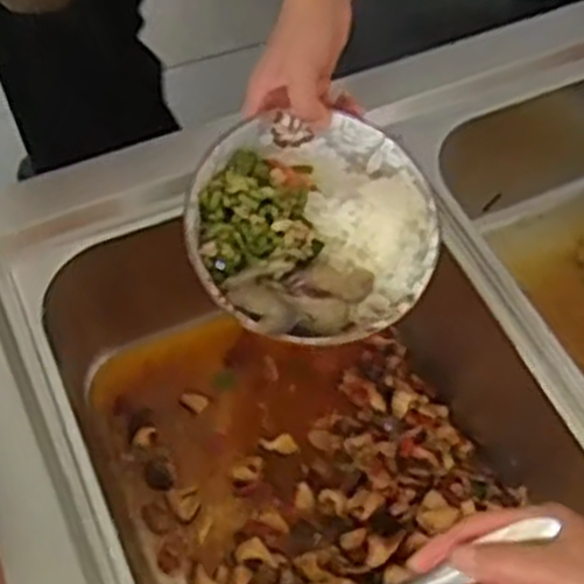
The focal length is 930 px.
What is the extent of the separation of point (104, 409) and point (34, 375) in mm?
134

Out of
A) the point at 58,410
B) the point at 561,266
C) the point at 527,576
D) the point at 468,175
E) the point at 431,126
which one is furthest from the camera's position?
the point at 468,175

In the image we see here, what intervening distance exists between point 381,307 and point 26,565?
0.278 metres

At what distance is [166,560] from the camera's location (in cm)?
68.8

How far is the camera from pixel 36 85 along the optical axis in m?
1.080

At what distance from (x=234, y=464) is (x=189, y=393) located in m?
0.072

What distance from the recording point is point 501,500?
0.703m

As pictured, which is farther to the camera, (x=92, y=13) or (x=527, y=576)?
(x=92, y=13)

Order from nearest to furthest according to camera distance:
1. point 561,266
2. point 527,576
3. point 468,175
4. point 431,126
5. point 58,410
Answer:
point 527,576 → point 58,410 → point 431,126 → point 561,266 → point 468,175

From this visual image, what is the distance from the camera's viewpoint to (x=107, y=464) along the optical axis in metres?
0.712

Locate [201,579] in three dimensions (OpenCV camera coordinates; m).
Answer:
(-0.066, 0.210, 0.681)

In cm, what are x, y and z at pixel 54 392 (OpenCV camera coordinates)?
(-15.7, 6.6, 60.8)

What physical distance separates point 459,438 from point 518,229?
0.225m

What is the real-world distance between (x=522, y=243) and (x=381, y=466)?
0.858ft

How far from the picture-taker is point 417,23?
906 mm

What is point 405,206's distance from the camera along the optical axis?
2.035 ft

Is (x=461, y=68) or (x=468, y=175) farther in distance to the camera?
(x=468, y=175)

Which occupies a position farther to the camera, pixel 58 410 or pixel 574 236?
pixel 574 236

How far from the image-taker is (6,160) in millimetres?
1527

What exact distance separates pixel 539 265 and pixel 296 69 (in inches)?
13.37

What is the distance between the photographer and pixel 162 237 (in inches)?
29.93

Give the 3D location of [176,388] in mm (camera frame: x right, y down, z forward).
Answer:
(-95, 79, 761)

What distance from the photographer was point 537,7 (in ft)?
2.814
